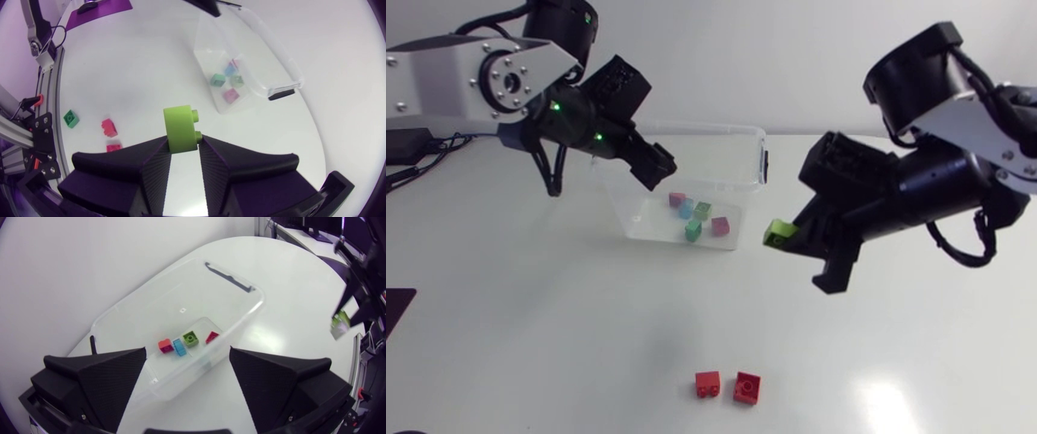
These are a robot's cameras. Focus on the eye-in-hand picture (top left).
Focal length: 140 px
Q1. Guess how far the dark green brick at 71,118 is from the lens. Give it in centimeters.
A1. The depth is 23.9 cm.

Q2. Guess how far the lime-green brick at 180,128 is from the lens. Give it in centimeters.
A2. The depth is 9.3 cm.

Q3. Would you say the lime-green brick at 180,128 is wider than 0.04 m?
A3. no

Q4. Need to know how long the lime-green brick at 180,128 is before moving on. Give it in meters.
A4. Maybe 0.033 m.

